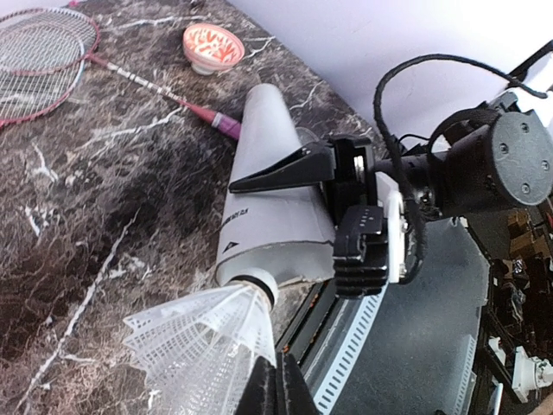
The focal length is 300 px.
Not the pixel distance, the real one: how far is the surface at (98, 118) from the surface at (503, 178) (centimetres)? 45.0 centimetres.
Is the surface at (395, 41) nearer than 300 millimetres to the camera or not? No.
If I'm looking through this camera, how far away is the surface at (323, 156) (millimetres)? 186 millimetres.
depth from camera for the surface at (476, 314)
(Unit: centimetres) 62.1 centimetres.
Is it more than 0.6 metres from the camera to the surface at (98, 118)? No.
